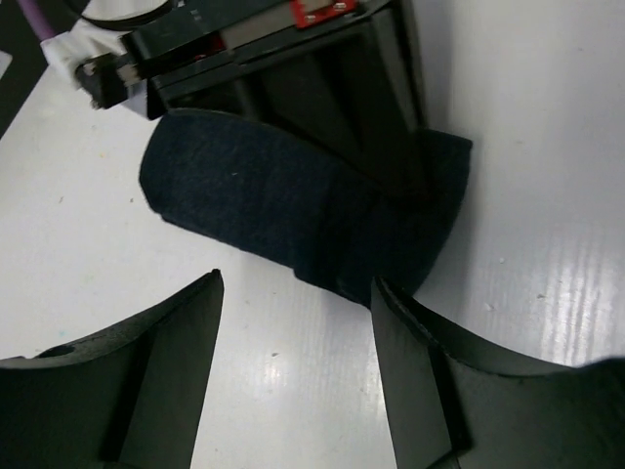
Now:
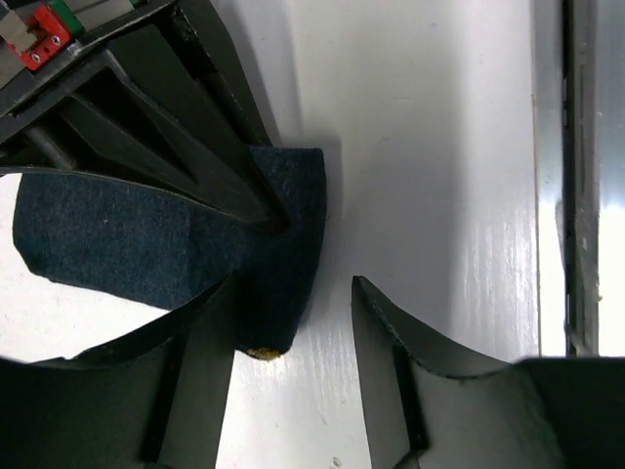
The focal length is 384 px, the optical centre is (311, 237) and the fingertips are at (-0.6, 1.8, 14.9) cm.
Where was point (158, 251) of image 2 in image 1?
[289, 208]
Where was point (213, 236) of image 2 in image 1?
[344, 204]
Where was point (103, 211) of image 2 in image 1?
[233, 165]
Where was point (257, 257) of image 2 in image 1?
[398, 227]
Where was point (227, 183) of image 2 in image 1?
[393, 155]
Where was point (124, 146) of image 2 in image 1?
[308, 108]
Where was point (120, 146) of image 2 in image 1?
[303, 107]
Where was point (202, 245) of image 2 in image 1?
[334, 210]
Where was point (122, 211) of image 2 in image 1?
[254, 167]
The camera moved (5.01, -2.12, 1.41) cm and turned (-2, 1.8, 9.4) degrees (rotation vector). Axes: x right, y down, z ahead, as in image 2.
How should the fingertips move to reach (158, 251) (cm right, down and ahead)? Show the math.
Same point in image 1: (289, 208)
Lens distortion: small
Corrected for the turn = (289, 208) rotated by (2, -1.8, -9.4) degrees = (271, 199)
Parallax in x = 271 - 158 = 113 px
Pixels from centre = 271 - 311 = -40 px
Depth = (focal length · move right - pixels from centre · move ahead) / parallax = (384 · 5.01 - (-40) · 1.41) / 113 = (1923.84 - (-56.4)) / 113 = 1980.24 / 113 = 17.5 cm
Right of the camera = (x - centre x) · depth / focal length = (158 - 311) · 17.5 / 384 = -7.0 cm
Down from the camera = (y - centre y) · depth / focal length = (251 - 237) · 17.5 / 384 = 0.6 cm
From the fingertips = (right, down, depth) - fingertips = (-7.0, 0.6, 17.5) - (-0.6, 1.8, 14.9) = (-6.4, -1.2, 2.6) cm
If I closed now, would that point be between the fingertips? no
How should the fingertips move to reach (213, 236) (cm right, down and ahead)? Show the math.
Same point in image 1: (344, 204)
Lens distortion: small
Corrected for the turn = (344, 204) rotated by (2, -1.8, -9.4) degrees = (325, 187)
Parallax in x = 325 - 213 = 112 px
Pixels from centre = 325 - 311 = 14 px
Depth = (focal length · move right - pixels from centre · move ahead) / parallax = (384 · 5.01 - 14 · 1.41) / 112 = (1923.84 - 19.74) / 112 = 1904.1 / 112 = 17.0 cm
Right of the camera = (x - centre x) · depth / focal length = (213 - 311) · 17.0 / 384 = -4.3 cm
Down from the camera = (y - centre y) · depth / focal length = (236 - 237) · 17.0 / 384 = 0.0 cm
From the fingertips = (right, down, depth) - fingertips = (-4.3, 0.0, 17.0) - (-0.6, 1.8, 14.9) = (-3.7, -1.8, 2.1) cm
If I closed now, would that point be between the fingertips? no
